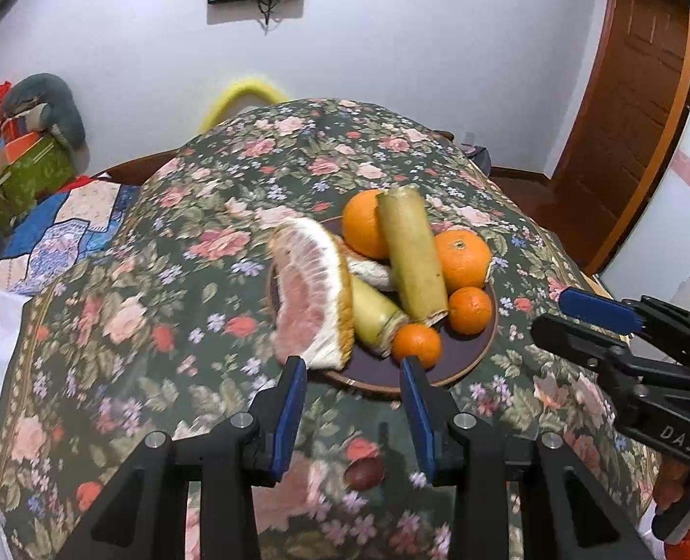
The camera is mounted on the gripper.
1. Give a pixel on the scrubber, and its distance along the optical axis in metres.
The camera can't see the scrubber from here.
